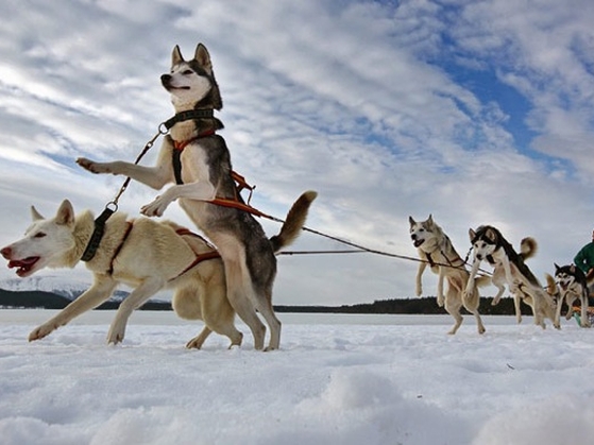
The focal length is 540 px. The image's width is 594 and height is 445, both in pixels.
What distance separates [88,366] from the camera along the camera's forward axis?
2787mm

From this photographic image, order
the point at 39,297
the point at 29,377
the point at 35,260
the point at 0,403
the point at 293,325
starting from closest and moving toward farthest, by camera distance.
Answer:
1. the point at 0,403
2. the point at 29,377
3. the point at 35,260
4. the point at 293,325
5. the point at 39,297

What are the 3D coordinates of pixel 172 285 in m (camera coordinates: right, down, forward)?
(-1.13, 0.57, 4.92)

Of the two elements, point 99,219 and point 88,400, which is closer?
point 88,400

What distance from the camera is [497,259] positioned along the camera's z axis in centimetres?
971

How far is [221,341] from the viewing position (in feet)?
21.5

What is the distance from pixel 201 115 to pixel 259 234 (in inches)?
45.6

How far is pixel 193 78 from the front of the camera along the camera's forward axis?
4747 millimetres

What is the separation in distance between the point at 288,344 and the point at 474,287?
4877mm

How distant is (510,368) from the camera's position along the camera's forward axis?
310 centimetres

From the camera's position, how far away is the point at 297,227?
5.34 m

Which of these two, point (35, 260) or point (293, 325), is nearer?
point (35, 260)

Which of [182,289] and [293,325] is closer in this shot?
[182,289]

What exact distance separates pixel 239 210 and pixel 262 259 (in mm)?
474

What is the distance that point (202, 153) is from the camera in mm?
4596

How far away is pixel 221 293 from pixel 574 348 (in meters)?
3.14

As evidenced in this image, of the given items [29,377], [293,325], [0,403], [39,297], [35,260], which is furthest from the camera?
[39,297]

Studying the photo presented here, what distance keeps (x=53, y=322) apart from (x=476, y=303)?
23.2 feet

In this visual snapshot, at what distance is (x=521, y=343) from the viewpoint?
5366 mm

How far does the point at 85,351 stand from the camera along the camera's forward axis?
3685 mm

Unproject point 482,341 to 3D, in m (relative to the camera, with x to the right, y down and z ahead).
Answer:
(2.00, 1.28, 5.87)

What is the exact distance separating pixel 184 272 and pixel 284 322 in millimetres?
11285

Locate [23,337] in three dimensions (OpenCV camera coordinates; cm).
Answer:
(-301, 126, 594)
